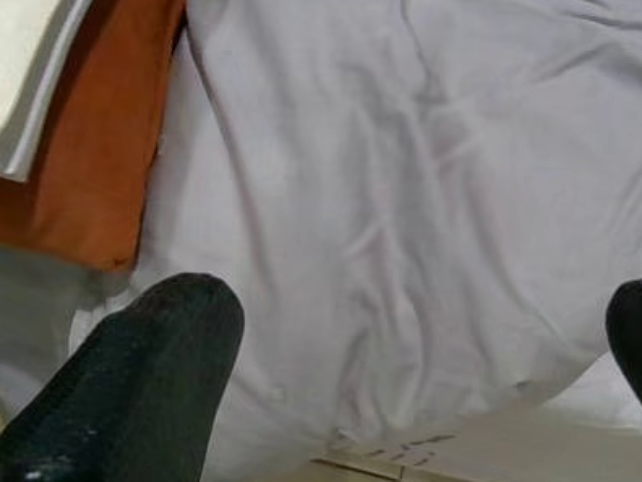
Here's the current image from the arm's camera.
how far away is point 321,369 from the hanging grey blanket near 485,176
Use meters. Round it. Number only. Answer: 0.12
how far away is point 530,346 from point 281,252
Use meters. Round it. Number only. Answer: 0.13
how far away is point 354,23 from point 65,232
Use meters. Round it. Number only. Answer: 0.17
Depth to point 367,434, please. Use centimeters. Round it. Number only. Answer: 34
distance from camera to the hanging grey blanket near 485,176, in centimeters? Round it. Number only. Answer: 32
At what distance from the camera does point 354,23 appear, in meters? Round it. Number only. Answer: 0.34
